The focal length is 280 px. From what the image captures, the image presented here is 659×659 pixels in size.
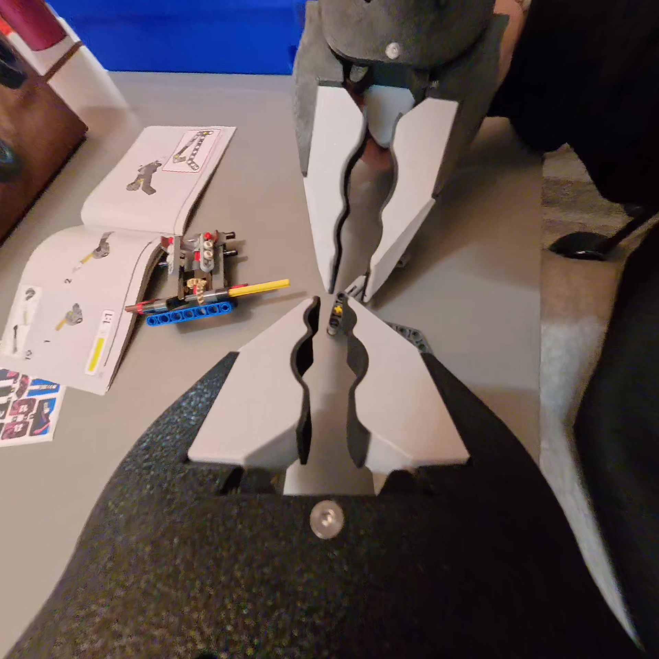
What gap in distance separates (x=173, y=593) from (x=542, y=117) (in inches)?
11.71

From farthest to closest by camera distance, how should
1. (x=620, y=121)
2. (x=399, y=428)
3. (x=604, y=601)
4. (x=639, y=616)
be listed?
(x=620, y=121) > (x=639, y=616) > (x=399, y=428) > (x=604, y=601)

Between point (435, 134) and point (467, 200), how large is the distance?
0.094 meters

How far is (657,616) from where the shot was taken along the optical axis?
0.125 m

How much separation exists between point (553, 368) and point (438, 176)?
0.589 ft

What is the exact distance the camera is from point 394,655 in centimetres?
3.7

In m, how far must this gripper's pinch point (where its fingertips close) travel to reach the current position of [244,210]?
0.138

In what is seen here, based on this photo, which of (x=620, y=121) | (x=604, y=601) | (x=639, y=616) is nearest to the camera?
(x=604, y=601)

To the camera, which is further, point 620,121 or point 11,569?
point 620,121

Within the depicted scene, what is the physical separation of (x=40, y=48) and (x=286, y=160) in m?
0.481

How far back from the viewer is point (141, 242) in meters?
0.213

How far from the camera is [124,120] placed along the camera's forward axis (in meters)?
0.306

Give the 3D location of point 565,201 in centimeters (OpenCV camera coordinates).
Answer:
(91.5, -49.4, 107.2)

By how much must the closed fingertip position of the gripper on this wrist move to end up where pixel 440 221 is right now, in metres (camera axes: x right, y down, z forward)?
(0.082, -0.065, 0.051)

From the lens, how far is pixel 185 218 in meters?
0.230

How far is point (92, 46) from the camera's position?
32.6 centimetres

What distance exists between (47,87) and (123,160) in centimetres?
8.8

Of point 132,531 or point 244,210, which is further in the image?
point 244,210

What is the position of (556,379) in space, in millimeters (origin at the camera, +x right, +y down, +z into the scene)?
(174, 38, 212)

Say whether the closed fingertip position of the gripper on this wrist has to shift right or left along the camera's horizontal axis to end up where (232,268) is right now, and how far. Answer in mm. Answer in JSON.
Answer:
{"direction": "left", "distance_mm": 74}

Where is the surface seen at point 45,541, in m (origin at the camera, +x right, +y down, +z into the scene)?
(-0.161, 0.120, 0.157)

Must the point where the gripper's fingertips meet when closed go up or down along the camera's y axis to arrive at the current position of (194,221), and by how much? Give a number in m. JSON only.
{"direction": "up", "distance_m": 0.078}

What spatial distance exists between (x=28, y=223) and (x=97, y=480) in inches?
10.21

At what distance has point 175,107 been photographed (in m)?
0.303

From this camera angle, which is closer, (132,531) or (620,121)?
(132,531)

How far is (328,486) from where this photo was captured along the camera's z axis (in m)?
0.149

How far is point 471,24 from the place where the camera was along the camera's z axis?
4.49 inches
